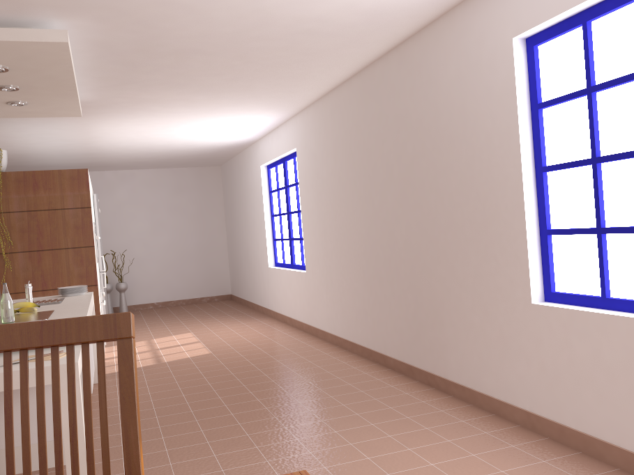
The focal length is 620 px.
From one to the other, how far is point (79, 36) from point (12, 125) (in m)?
3.03

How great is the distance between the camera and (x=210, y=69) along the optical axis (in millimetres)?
4793

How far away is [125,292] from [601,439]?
9329 millimetres

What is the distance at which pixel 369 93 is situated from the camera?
200 inches

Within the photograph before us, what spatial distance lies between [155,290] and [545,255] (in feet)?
29.1

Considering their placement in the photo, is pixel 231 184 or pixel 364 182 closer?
pixel 364 182

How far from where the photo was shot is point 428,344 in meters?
4.46

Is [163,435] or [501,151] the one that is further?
[163,435]

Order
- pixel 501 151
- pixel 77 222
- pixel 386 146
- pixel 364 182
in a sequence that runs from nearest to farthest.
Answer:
pixel 501 151
pixel 386 146
pixel 364 182
pixel 77 222

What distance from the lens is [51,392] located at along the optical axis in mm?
3435

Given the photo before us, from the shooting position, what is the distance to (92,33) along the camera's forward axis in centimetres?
377

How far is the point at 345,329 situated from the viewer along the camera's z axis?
6036mm

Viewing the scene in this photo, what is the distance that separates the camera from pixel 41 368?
4.27 feet

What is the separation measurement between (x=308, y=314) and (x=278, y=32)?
3822 mm

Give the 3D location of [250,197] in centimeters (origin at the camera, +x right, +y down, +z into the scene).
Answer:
(-102, -61, 947)

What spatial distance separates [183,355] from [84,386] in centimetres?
526

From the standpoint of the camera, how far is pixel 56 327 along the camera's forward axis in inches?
51.7

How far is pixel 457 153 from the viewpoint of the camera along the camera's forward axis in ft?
12.8

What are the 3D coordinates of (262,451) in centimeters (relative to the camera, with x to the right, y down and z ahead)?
(-30, 118, 341)

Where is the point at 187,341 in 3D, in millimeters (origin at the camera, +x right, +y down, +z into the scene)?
(-1518, 1221, 7251)

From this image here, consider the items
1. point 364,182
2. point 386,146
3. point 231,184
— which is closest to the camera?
point 386,146

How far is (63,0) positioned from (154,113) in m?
3.09

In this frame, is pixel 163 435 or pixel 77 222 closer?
pixel 163 435
